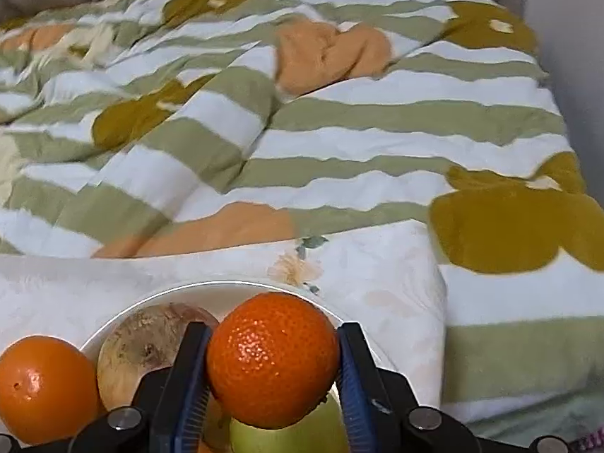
Prompt: Does the mandarin seen at (275, 352) fit in 80 millimetres of space side to side? Write 1 for yes and 0 for no.
Response: 1

Prompt: Give the depth of the mandarin seen at (275, 352) relative to the camera. Give it in millimetres. Just the number.
Response: 99

